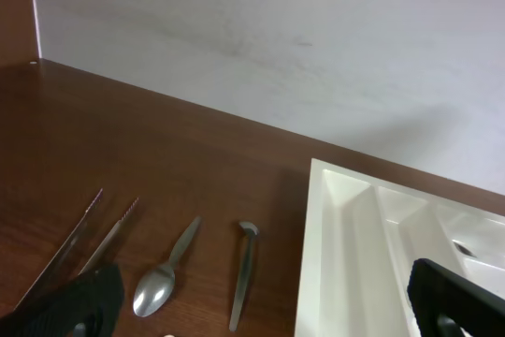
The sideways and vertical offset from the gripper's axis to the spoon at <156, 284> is 9.4 centimeters left and 12.7 centimeters down.
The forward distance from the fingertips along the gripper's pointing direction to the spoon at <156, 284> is 11.5 centimeters.
